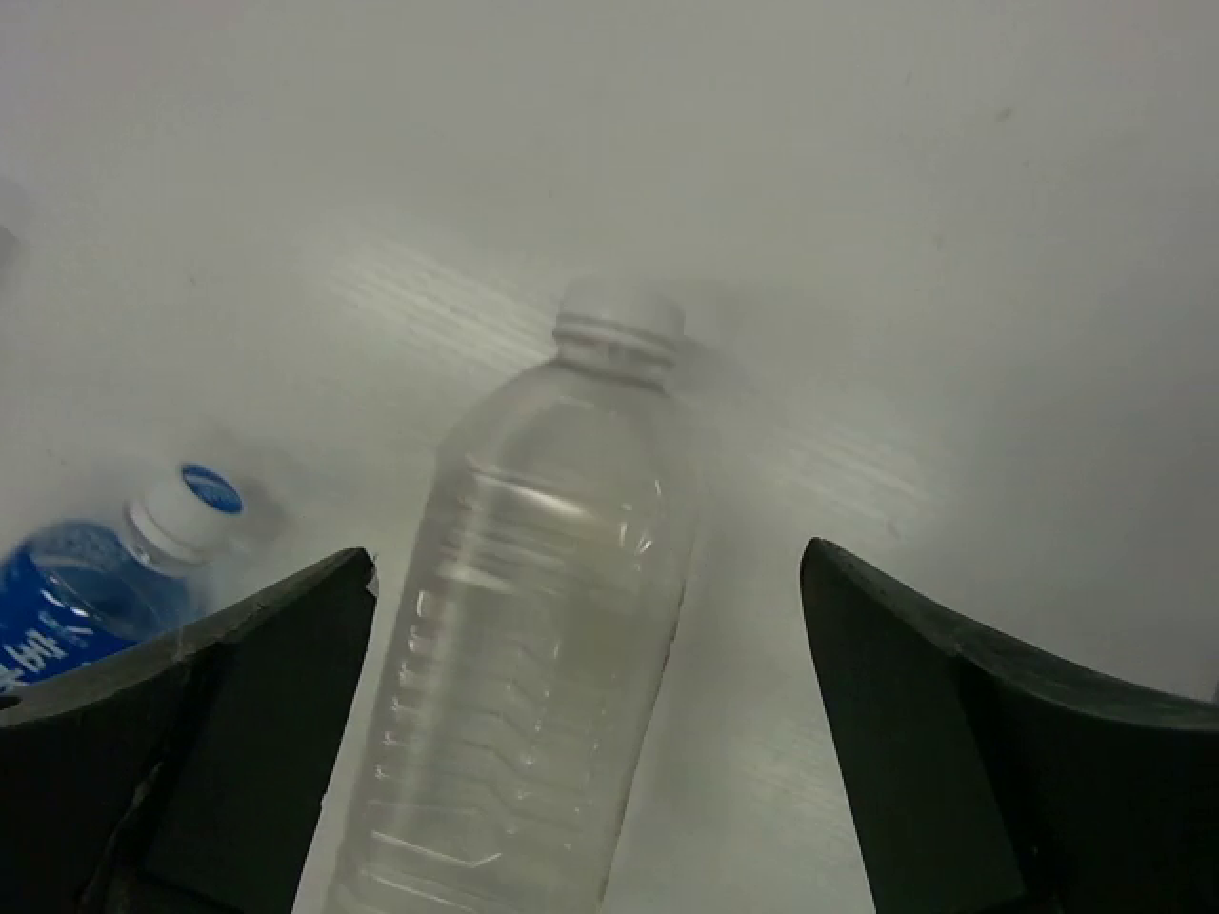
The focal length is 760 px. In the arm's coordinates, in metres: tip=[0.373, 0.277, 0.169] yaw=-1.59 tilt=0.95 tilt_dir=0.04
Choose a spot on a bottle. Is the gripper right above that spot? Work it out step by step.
Bottle: pixel (90, 589)
Where the gripper would land: (630, 540)
Gap right in the image ≈ -0.182 m
Gap up in the image ≈ -0.014 m
Image right, in the arm's axes = (cos(yaw), sin(yaw)) = (cos(-1.59), sin(-1.59)) = (-0.019, -1.000)
Image up, in the arm's axes = (-sin(yaw), cos(yaw)) = (1.000, -0.019)
Move = gap right * image right + gap up * image up = -0.182 * (-0.019, -1.000) + (-0.014) * (1.000, -0.019) = (-0.011, 0.182) m
New position = tip + move = (0.373, 0.277) + (-0.011, 0.182) = (0.362, 0.459) m
Length of the move = sqrt((-0.011)^2 + 0.182^2) = 0.182 m
Lined up (within 0.02 m)? 0.182 >= 0.02, so no
